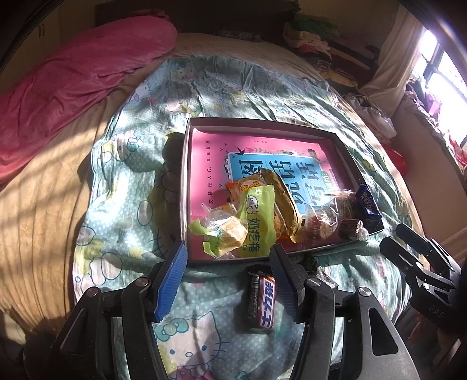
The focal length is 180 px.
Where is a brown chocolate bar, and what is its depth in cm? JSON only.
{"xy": [264, 301], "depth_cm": 16.6}
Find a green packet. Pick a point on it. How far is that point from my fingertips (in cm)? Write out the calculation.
Where the fingertips would meet: at (229, 247), depth ≈ 13.1 cm
Green packet: at (258, 225), depth ≈ 18.0 cm
Forward = object depth - fingertip depth = 18.0 - 13.1 = 4.9 cm
Right of the fingertips ≈ 2.9 cm
Down from the fingertips ≈ -0.9 cm
Straight-line distance = sqrt(forward^2 + right^2 + down^2) = sqrt(4.9^2 + 2.9^2 + (-0.9)^2) = 5.8 cm
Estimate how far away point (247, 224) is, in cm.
17.2
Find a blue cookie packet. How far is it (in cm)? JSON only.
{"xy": [369, 207], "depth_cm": 20.2}
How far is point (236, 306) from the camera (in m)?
0.169
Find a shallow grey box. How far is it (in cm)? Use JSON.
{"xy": [263, 122], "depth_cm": 29.7}
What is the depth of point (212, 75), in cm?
43.5
